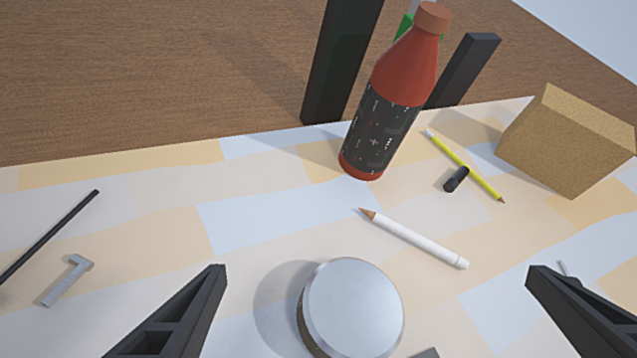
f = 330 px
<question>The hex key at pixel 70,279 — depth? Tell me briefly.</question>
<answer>9.8 inches or so.</answer>
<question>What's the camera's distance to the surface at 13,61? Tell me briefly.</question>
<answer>The camera is 64.7 inches from the surface at 13,61.</answer>
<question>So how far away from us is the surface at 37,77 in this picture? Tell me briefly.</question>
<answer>The depth is 63.5 inches.</answer>
